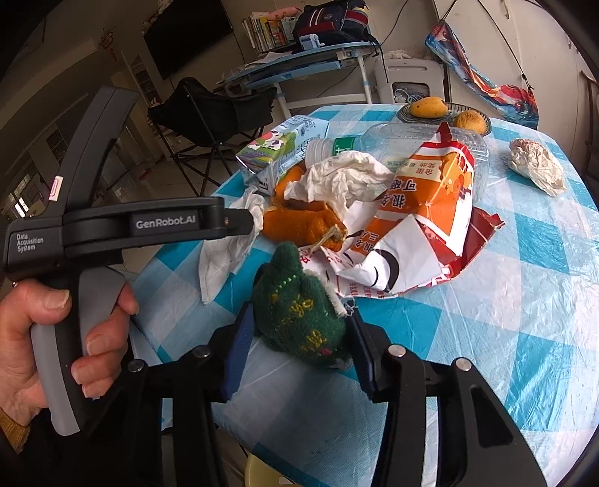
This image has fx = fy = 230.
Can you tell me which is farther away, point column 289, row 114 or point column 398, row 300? point column 289, row 114
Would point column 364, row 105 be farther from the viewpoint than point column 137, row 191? No.
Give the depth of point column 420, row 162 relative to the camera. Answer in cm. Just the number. 12.3
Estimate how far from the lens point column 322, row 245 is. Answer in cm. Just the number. 13.0
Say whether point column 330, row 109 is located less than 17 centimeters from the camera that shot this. No.
